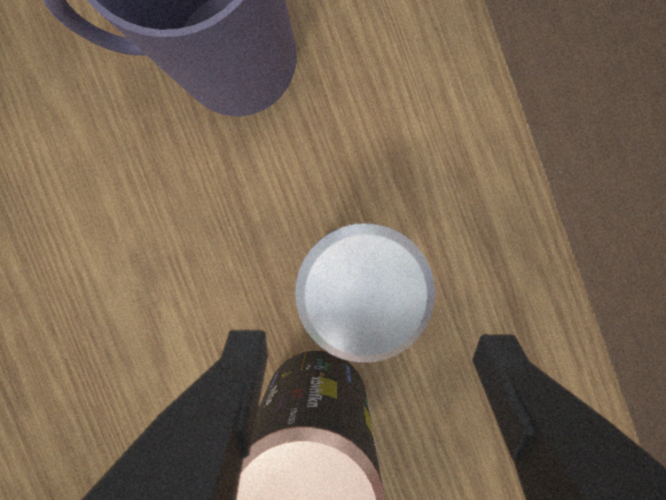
nearer to lens (the can seen at [365, 293] / the mug seen at [203, 55])	the can
shallower of point [14, 123] and point [635, 325]	point [14, 123]
depth to point [415, 353]	27.1 centimeters
point [221, 287]/point [573, 226] farther from lens	point [573, 226]
